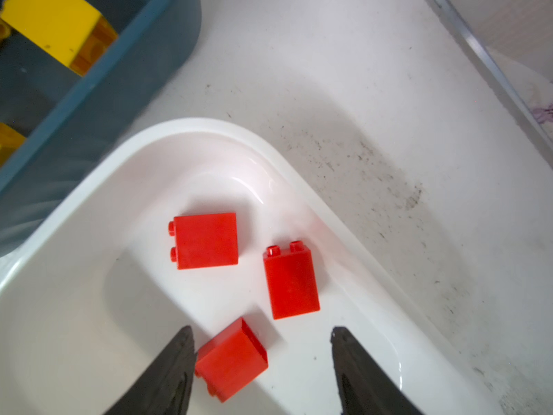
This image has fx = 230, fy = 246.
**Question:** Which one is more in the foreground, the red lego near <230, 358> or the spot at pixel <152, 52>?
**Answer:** The spot at pixel <152, 52>

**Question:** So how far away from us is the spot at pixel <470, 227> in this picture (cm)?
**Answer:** Roughly 19.9 centimetres

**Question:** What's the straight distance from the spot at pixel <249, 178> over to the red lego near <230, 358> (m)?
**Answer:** Roughly 0.114 metres

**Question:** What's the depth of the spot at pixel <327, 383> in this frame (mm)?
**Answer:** Roughly 181 millimetres

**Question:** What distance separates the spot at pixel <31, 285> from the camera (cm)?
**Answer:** Roughly 9.9 centimetres

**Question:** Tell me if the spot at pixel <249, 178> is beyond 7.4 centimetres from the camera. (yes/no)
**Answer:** Yes

